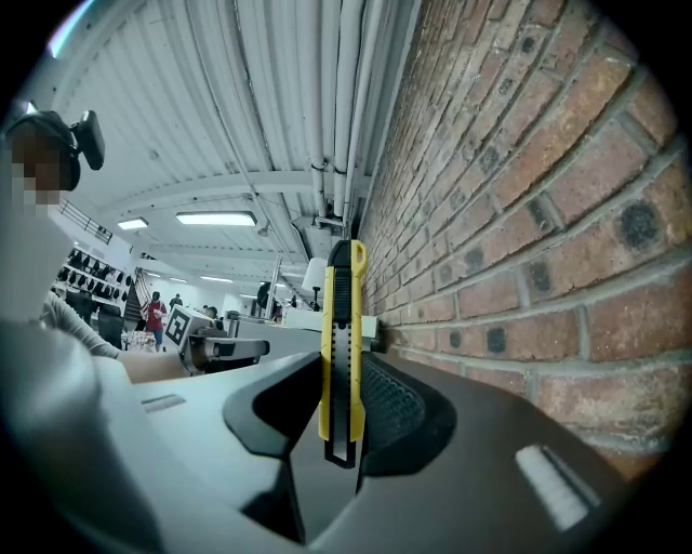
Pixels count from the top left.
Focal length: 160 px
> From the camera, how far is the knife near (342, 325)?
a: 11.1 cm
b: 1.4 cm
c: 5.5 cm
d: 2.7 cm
a
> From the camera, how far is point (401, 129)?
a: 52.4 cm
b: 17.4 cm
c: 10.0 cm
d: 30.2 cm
a
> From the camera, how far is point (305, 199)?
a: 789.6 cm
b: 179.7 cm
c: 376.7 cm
b
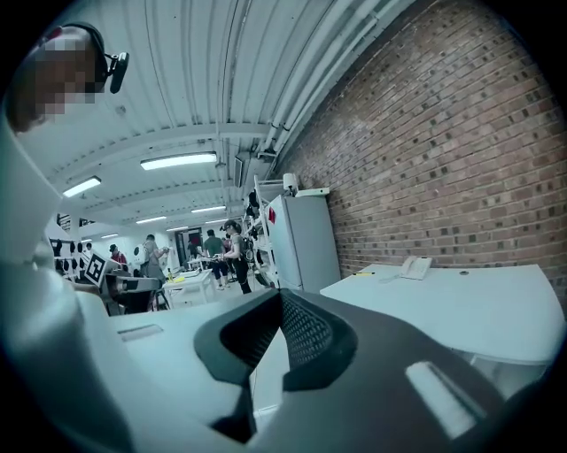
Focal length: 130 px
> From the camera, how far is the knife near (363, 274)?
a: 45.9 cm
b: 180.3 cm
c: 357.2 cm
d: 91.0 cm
d
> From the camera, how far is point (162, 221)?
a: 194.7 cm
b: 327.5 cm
b
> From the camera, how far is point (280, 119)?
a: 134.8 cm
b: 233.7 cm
a
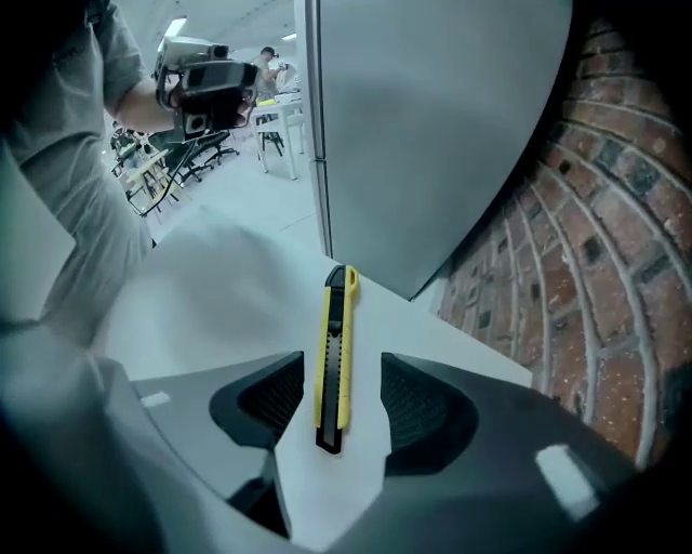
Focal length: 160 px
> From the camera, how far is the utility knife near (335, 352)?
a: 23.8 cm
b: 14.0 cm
b
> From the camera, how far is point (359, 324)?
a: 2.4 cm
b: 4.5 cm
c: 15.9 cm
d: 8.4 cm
c
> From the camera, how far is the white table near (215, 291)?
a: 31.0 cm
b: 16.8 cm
b
